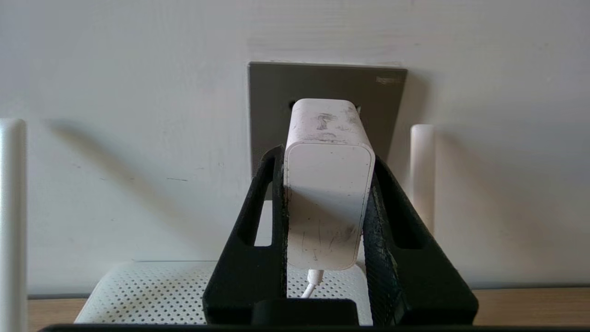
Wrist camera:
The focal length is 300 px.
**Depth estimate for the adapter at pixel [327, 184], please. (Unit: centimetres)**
Approximately 10.1 centimetres

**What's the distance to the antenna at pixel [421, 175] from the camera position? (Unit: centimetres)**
Approximately 19.2 centimetres

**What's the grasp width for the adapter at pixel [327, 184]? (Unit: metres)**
Approximately 0.029 metres

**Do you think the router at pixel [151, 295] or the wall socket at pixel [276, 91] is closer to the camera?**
The wall socket

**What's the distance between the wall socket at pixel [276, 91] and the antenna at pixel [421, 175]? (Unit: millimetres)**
Approximately 106 millimetres

